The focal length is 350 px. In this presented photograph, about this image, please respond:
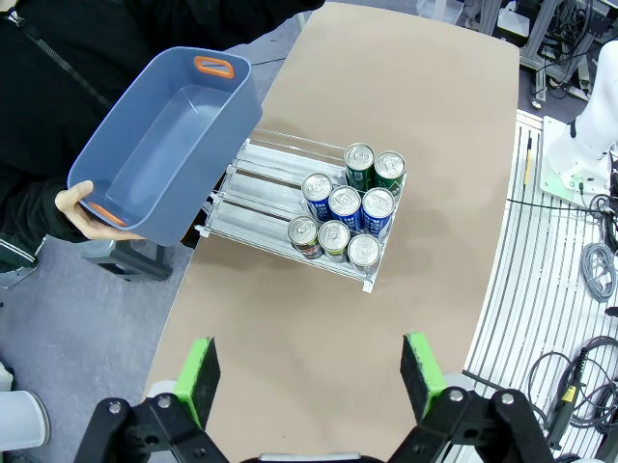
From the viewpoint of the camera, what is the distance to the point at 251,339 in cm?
65.5

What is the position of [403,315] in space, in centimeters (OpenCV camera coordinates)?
(17.2, 15.4, 62.5)

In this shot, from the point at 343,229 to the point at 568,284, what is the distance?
0.623m

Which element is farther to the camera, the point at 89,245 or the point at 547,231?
the point at 89,245

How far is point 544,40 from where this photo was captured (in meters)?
1.457

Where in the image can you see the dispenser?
(253, 189)

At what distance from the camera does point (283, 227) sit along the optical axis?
70.0 centimetres

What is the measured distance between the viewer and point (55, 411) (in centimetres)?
154.3

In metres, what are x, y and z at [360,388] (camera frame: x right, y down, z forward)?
(0.092, 0.288, 0.601)

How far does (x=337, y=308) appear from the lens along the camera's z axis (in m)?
0.647

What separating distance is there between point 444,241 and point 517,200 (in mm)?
307

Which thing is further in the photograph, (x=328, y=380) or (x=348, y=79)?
(x=348, y=79)

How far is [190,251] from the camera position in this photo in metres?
1.691

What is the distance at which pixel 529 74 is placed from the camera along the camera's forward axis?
1695mm

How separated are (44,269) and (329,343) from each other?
2.168m

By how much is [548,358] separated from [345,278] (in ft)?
1.806

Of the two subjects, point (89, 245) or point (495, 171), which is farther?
point (89, 245)

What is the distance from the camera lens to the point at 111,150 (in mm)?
490
